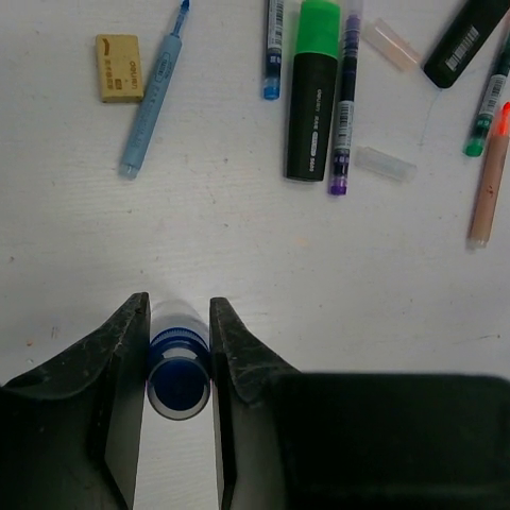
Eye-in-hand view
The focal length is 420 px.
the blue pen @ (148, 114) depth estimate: 22.6 cm
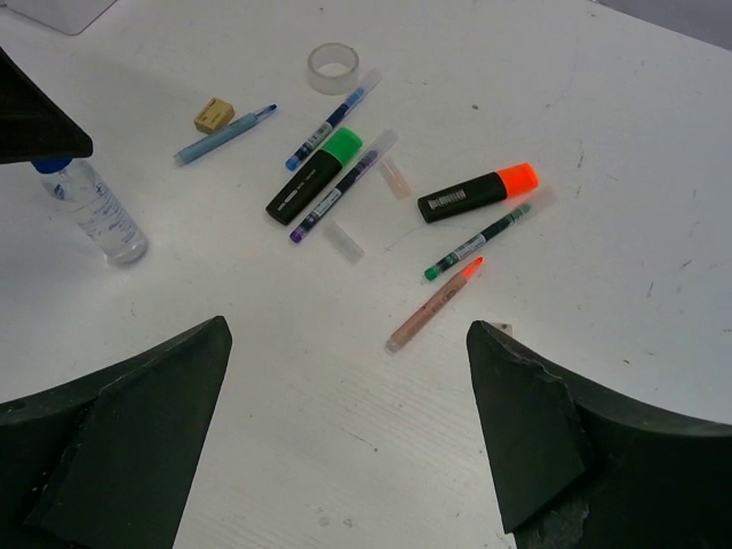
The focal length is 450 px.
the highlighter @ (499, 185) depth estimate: 38.0 cm
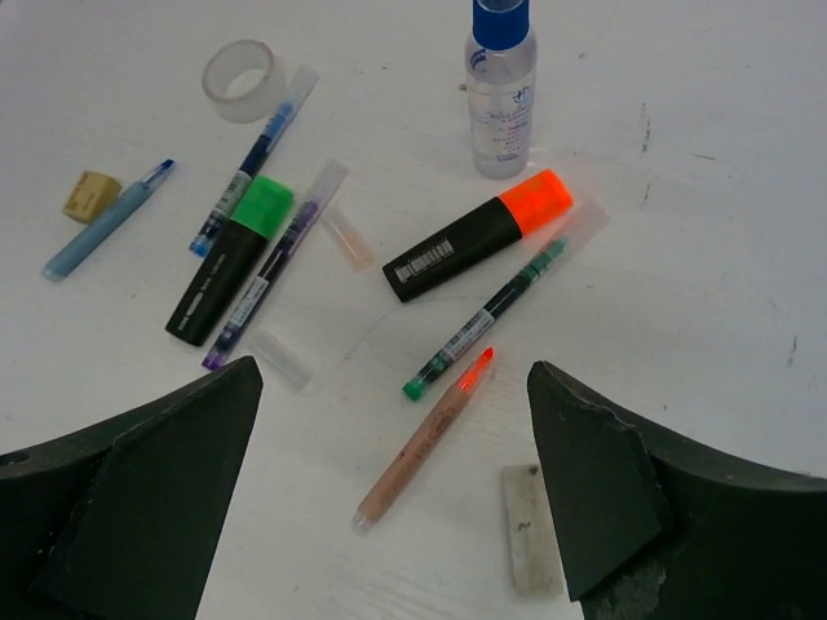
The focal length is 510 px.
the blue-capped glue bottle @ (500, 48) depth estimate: 20.5 cm
